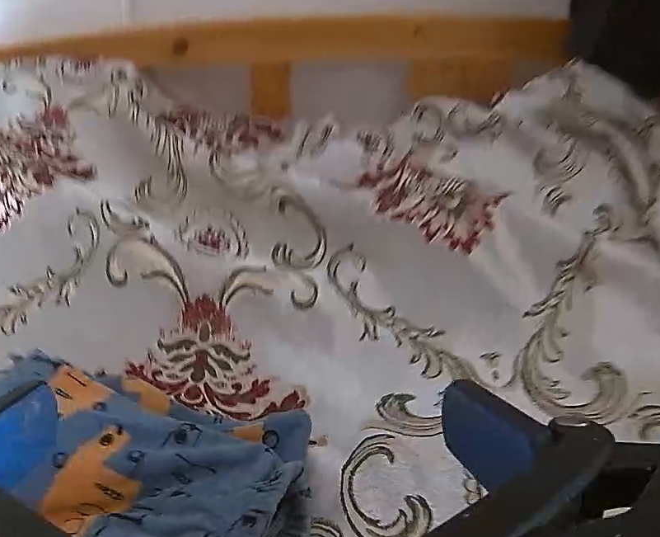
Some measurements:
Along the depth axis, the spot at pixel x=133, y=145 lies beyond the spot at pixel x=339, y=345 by 5.3 inches.
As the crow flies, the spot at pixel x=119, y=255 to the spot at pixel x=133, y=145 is 5.7 inches.
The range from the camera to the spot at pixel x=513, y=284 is 16.1 inches.
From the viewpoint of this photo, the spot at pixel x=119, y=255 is 18.2 inches away.
